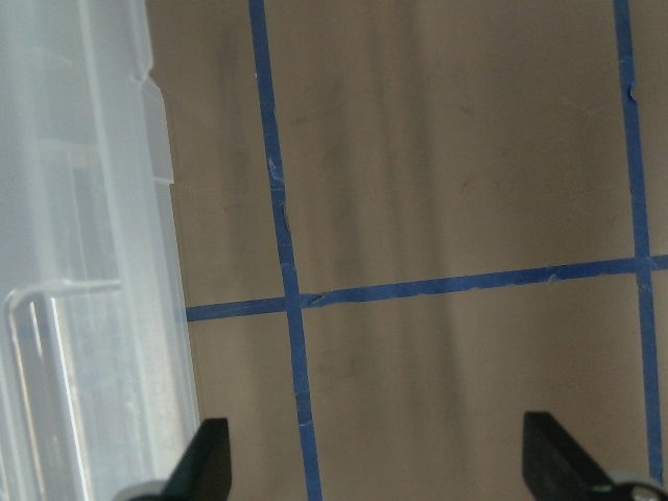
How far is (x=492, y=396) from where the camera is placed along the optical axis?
33.5 cm

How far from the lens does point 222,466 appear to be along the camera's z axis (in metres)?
0.138

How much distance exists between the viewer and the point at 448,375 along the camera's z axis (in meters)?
0.334

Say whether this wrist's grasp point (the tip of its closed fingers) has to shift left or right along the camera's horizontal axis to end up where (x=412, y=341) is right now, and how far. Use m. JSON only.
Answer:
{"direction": "right", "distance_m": 0.041}

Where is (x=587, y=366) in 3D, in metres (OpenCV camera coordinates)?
(0.172, 0.080, 0.332)

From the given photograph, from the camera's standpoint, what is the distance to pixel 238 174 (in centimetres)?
32.5

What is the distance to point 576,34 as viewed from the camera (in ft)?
1.035

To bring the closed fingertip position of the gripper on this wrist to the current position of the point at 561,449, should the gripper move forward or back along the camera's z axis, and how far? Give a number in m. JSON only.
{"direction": "back", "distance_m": 0.039}

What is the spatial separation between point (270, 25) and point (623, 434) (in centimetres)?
36.7

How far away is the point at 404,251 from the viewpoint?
1.076ft

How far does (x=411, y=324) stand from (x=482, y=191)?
0.101m

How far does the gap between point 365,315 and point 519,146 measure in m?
0.152

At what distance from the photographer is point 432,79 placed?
0.319 meters

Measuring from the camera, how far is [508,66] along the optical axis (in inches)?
12.51

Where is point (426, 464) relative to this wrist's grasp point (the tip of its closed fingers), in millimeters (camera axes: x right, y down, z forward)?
(51, 92, 179)

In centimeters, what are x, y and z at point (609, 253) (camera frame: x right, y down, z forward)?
(18.4, 0.2, 32.6)

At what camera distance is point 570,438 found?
0.127 meters

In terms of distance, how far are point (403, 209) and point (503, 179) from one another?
69mm

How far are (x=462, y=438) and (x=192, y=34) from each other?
32.8 centimetres

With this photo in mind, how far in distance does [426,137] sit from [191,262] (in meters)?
0.179

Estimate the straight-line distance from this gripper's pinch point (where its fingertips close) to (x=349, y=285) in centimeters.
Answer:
17.3

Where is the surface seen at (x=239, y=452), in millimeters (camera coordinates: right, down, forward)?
(-68, 141, 340)
